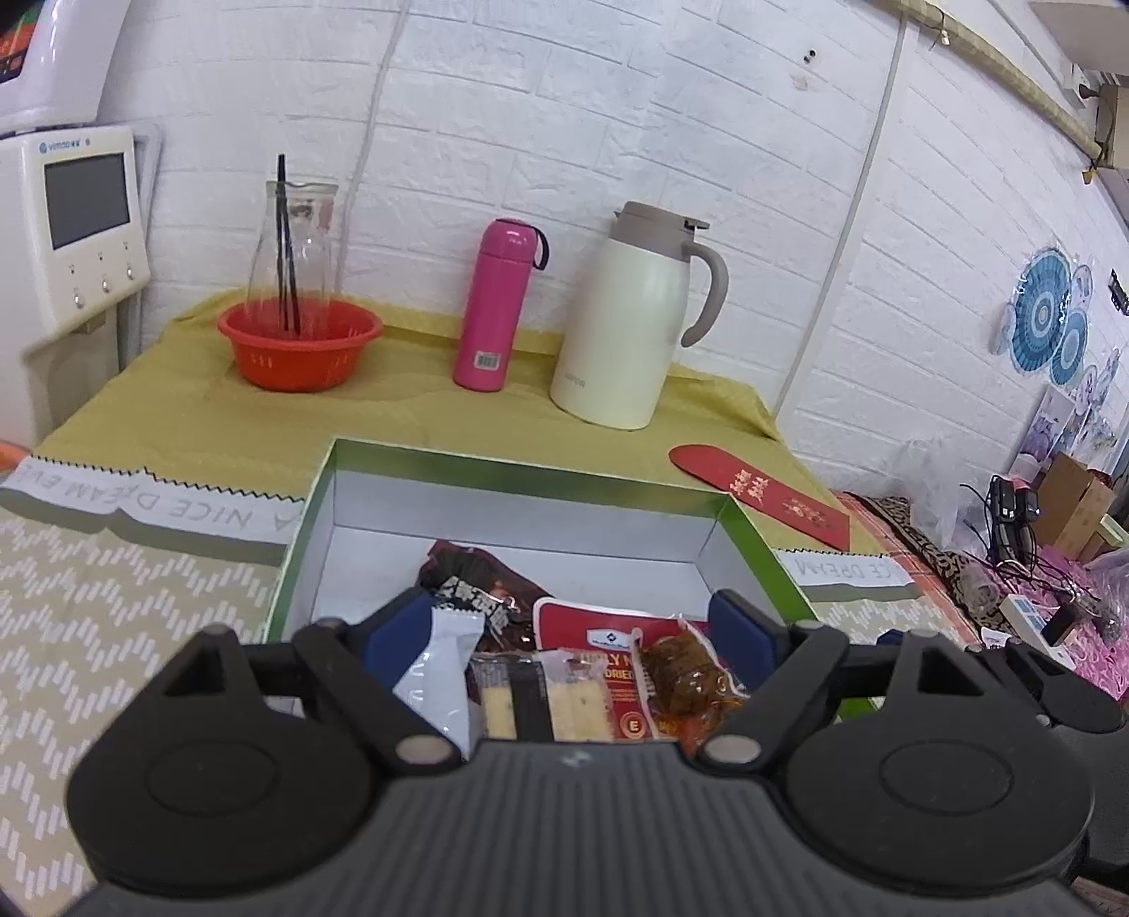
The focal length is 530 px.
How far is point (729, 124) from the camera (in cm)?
55.9
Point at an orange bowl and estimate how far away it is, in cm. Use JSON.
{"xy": [300, 345], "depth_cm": 42.2}
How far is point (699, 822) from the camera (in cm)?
4.7
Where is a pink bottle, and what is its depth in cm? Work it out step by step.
Position in the image: (494, 303)
Edges: (467, 296), (520, 314)
Apparent size = √((520 − 467)² + (314 − 296)²) = 56 px
Physical size ≈ 6.3 cm
Distance = focal length × physical size ÷ apparent size = 530 × 6.3 ÷ 56 = 59.6 cm
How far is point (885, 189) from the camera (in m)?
0.633
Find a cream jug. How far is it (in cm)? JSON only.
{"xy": [629, 317], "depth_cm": 56.1}
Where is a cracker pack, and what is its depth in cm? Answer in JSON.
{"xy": [540, 695], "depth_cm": 22.1}
